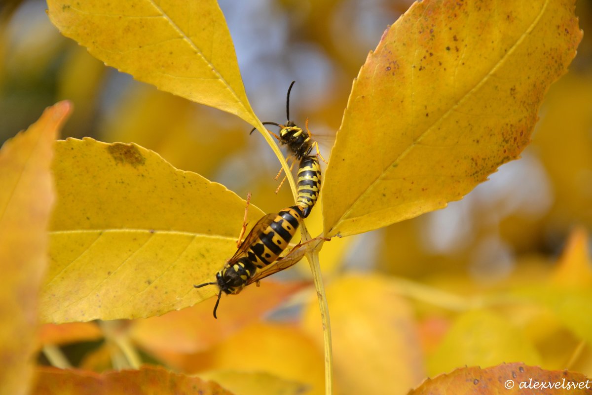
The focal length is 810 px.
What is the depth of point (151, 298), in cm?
11.0
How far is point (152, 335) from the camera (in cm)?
15.9
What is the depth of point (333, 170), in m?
0.108
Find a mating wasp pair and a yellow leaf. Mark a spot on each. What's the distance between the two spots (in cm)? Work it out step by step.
Mating wasp pair: pixel (275, 225), depth ≈ 11.3 cm
Yellow leaf: pixel (133, 234), depth ≈ 11.1 cm
Gap in the image plane ≈ 1.9 cm
Depth gap = 11.3 - 11.1 = 0.2 cm
Distance = sqrt(gap in the image plane^2 + depth gap^2) = sqrt(1.9^2 + 0.2^2) = 1.9 cm
